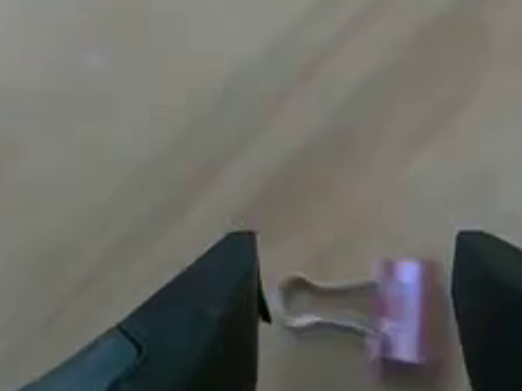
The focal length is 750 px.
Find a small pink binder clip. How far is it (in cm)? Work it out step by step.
Pixel: (396, 330)
Edges: (281, 312), (431, 312)
Size in the image = 431 − 281 = 150 px
True size ≈ 2.4 cm
Distance from the camera = focal length × true size ÷ size in the image = 750 × 2.4 ÷ 150 = 12.0 cm
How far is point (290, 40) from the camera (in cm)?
12.7
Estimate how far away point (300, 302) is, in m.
0.119
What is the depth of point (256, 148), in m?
0.124
